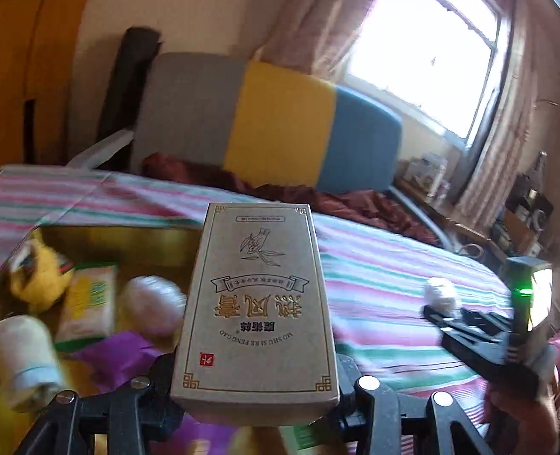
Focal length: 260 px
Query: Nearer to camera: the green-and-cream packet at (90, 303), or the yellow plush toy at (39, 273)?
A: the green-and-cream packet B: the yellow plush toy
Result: B
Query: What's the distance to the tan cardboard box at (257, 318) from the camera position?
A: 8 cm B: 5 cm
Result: A
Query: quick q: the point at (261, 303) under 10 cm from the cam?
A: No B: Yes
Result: B
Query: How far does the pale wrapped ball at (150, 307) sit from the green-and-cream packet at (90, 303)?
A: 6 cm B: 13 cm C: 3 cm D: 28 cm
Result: A
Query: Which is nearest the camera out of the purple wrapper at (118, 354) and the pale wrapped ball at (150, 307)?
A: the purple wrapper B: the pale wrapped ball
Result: A
